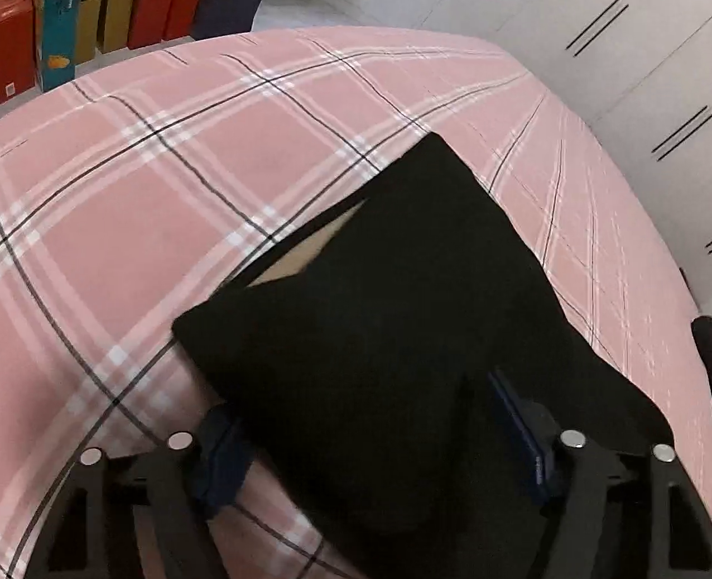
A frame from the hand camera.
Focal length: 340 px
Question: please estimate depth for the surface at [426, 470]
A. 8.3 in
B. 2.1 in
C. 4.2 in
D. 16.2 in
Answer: C.

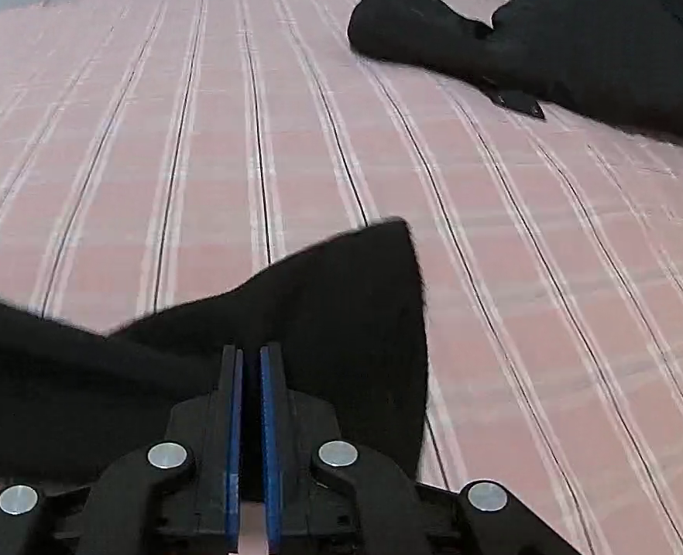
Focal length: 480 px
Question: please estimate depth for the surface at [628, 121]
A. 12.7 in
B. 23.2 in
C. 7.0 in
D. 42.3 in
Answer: B.

